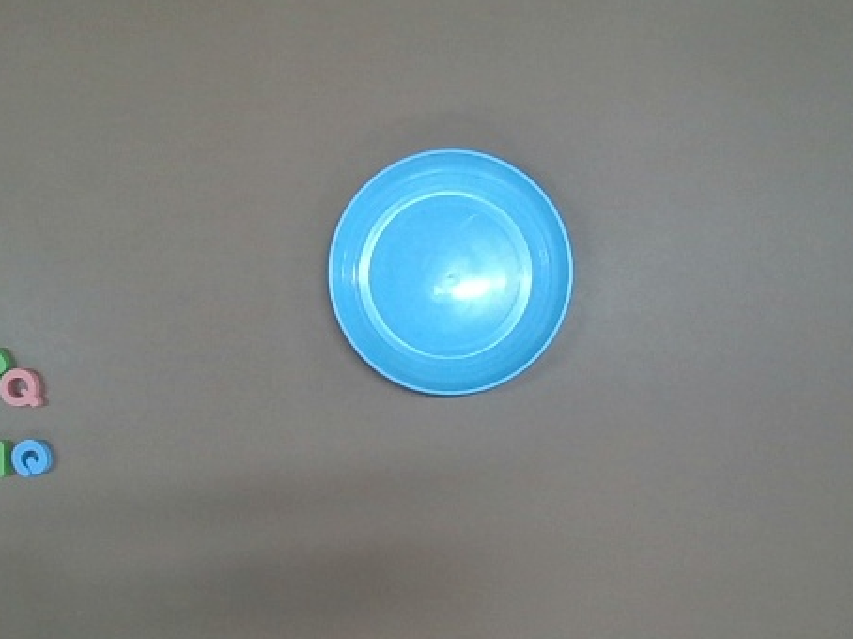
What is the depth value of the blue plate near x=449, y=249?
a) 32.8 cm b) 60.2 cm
b

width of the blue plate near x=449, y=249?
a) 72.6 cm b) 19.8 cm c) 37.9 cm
b

